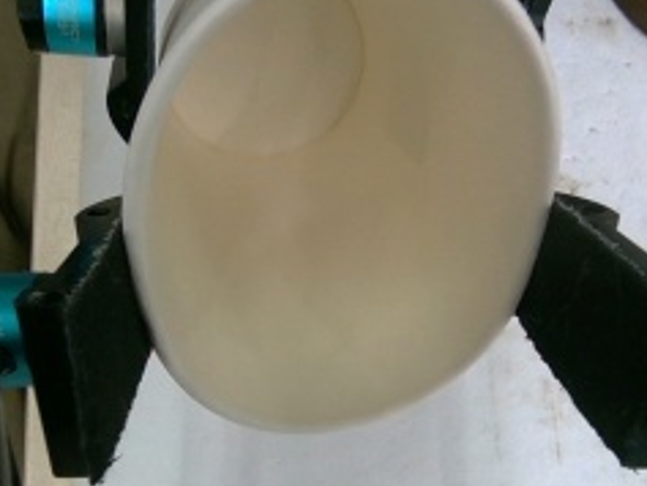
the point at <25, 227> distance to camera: 11.3 in
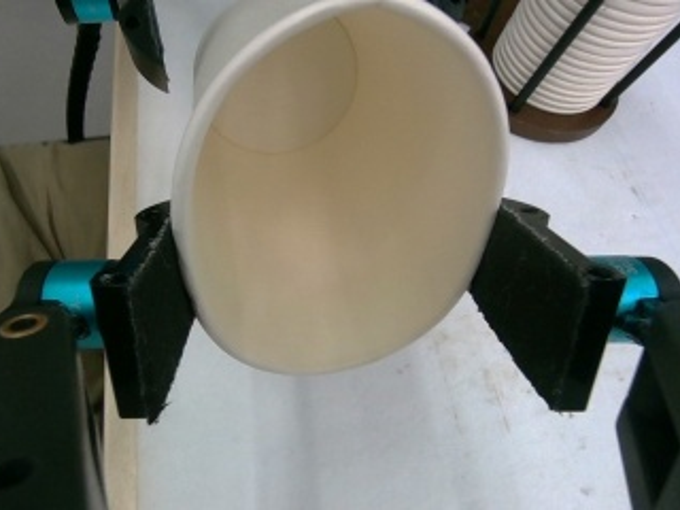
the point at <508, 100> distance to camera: 11.8 in
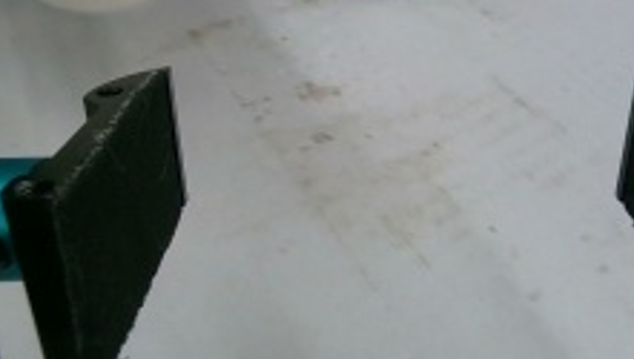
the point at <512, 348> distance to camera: 8.5 in
